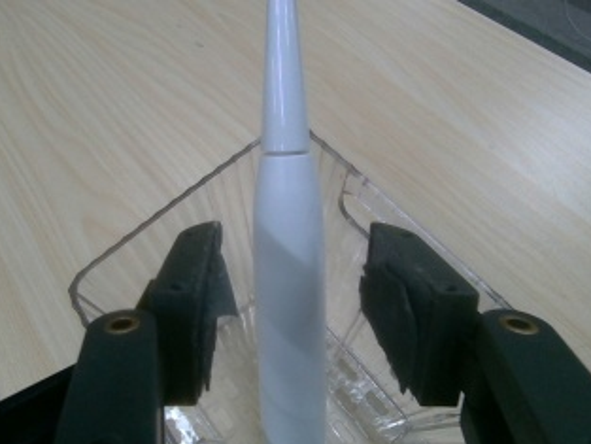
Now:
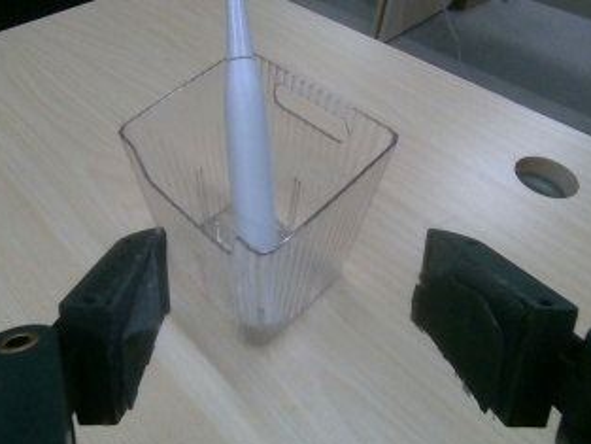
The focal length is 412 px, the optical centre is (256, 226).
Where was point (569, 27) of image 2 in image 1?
out of view
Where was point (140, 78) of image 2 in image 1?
[160, 72]
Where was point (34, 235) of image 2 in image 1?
[6, 318]
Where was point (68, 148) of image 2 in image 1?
[60, 180]
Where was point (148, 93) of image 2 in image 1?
[167, 97]
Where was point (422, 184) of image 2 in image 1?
[543, 274]
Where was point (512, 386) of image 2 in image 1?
on the gripper
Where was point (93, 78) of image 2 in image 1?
[100, 70]
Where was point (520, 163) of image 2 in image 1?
out of view
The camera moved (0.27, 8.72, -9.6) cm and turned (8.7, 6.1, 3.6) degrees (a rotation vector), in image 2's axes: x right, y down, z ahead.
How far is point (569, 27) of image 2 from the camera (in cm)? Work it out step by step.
Same point in image 1: out of view, so can't triangulate
Depth ≈ 168.2 cm
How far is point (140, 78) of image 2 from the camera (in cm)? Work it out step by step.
Same point in image 1: (160, 72)
Lens distortion: small
Without the rotation = (160, 72) rotated by (-8.7, -6.1, -3.6) degrees = (110, 144)
Parallax in y = 144 - 78 = 66 px
Pixels from centre = 144 - 226 = -82 px
Depth = (focal length · move down - pixels from centre · move ahead) / parallax = (412 · 8.72 - (-82) · (-9.6)) / 66 = (3592.64 - 787.2) / 66 = 2805.44 / 66 = 42.5 cm
